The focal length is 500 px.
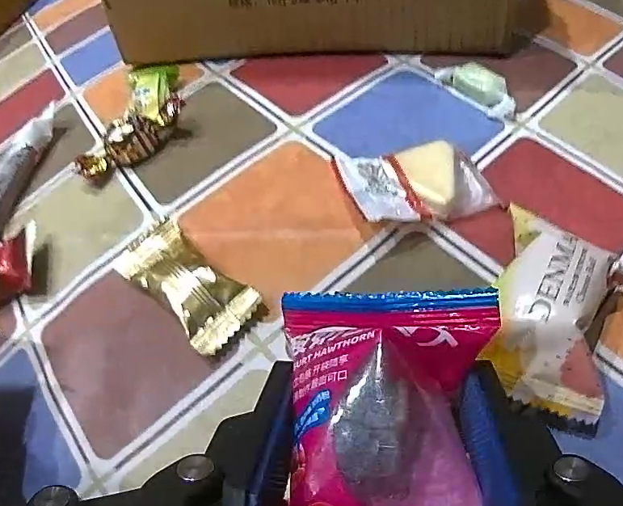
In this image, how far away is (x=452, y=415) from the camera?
104 millimetres

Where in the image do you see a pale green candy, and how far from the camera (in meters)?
(474,82), 0.217 meters

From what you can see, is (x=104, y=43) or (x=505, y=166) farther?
(x=104, y=43)

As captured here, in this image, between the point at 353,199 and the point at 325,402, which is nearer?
the point at 325,402

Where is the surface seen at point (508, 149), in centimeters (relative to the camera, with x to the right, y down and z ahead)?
(8.4, -4.5, 20.0)

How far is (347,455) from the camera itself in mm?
89

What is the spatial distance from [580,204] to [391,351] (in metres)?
0.12

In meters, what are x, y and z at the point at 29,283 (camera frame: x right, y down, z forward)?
(-0.120, 0.013, 0.187)

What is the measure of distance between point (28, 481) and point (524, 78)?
0.934 feet

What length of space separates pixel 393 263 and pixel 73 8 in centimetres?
41.0

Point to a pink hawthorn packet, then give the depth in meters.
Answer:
[391, 411], 0.092 meters

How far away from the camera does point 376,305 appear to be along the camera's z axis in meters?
0.11

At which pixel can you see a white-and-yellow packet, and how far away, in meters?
(551,330), 0.121 meters

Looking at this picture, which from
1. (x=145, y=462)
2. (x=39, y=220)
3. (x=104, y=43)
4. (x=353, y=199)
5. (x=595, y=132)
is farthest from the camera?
(x=104, y=43)

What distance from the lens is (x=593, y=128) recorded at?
200 millimetres

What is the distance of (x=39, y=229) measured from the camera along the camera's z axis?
8.55 inches

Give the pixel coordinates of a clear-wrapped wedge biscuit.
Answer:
(422, 185)

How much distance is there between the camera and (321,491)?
0.284 ft

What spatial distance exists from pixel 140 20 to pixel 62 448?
0.736 feet

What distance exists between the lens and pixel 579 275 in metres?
0.13

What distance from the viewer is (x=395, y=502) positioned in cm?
8.4
